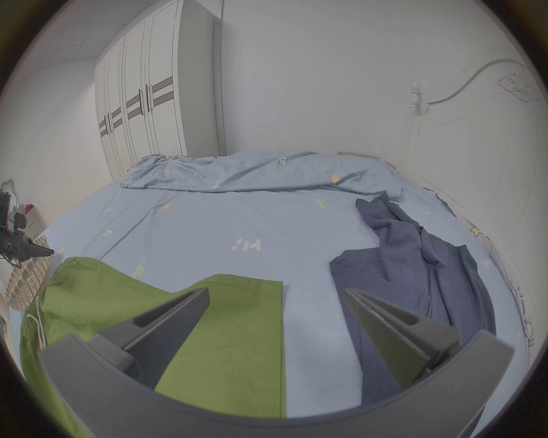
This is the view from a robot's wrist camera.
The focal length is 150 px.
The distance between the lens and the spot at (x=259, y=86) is 103.2 centimetres.
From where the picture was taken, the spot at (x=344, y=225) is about 29.7 centimetres away.
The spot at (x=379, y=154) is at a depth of 109.7 centimetres.
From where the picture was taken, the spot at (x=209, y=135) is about 120.3 centimetres away.
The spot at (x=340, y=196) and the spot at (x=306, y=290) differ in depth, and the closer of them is the spot at (x=306, y=290).
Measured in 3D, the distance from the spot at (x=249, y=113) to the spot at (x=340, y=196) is 126.7 centimetres.
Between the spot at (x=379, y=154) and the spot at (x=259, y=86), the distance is 123.7 centimetres.
